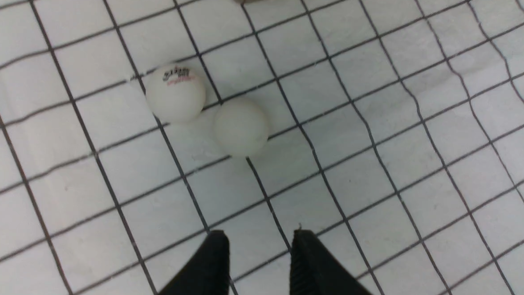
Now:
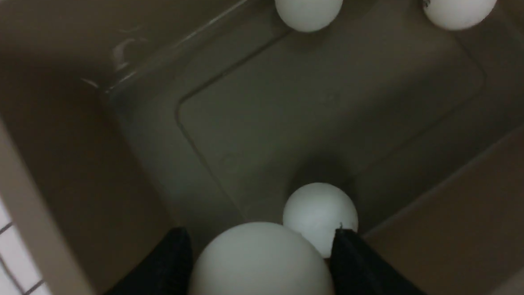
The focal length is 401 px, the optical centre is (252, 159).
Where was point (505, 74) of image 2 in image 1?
out of view
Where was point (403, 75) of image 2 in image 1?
out of view
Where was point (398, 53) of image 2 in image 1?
out of view
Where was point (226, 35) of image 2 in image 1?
out of view
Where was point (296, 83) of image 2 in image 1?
out of view
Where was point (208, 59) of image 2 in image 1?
out of view
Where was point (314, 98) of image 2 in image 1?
out of view
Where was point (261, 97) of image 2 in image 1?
out of view
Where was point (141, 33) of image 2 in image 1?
out of view
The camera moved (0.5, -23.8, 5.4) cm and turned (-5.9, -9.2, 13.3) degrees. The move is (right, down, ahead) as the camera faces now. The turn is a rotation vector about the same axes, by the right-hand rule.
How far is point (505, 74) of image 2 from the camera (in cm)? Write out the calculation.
Match in image 1: out of view, so can't triangulate
Estimated depth ≈ 26.2 cm
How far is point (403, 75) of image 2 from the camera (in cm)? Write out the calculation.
Match in image 1: out of view, so can't triangulate
Estimated depth ≈ 26.3 cm
